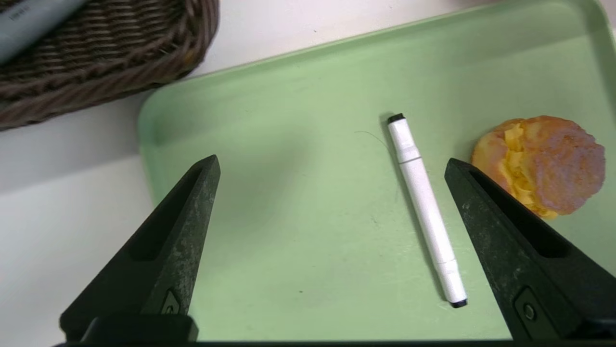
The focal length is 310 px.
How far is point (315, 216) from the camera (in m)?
0.25
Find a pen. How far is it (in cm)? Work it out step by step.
Pixel: (425, 206)
Opposite edges: (394, 115), (460, 306)
Span in the image = √((460 - 394)² + (306 - 115)²) = 202 px
True span ≈ 15.3 cm
Distance from the camera = focal length × true span / span in the image = 310 × 15.3 / 202 = 23.5 cm
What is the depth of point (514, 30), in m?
0.26
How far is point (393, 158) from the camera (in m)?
0.25
